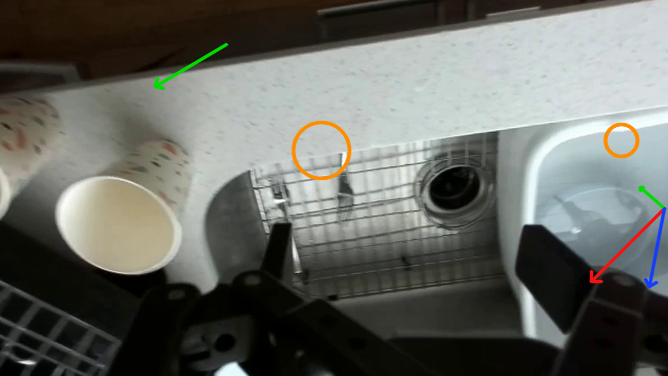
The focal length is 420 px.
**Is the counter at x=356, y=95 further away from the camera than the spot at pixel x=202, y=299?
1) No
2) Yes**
2)

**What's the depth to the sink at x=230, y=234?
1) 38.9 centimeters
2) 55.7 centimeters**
2)

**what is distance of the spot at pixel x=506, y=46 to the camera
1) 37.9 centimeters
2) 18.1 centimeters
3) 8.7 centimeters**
1)

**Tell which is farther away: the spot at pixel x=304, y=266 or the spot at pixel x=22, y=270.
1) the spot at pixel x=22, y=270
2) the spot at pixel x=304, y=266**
2)

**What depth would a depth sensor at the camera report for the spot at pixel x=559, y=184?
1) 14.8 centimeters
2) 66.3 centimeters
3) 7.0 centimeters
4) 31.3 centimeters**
2)

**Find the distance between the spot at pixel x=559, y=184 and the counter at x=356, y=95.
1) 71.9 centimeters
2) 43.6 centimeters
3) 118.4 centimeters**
2)

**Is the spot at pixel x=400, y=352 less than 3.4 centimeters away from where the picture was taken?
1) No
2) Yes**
1)

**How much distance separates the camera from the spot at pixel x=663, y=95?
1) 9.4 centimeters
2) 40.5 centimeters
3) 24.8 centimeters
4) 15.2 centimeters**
2)

